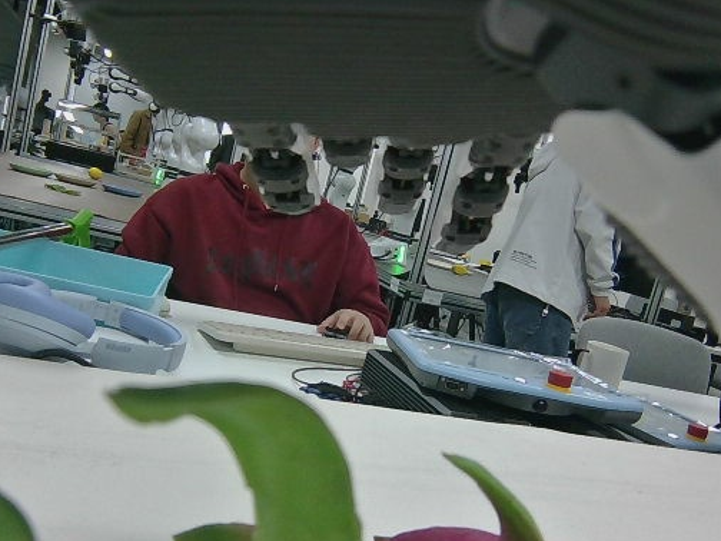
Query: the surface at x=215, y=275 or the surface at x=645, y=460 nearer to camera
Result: the surface at x=645, y=460
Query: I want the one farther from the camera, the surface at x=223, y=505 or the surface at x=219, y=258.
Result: the surface at x=219, y=258
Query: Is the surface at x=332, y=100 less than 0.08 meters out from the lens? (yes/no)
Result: no
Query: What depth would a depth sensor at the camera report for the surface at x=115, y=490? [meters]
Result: 0.348 meters
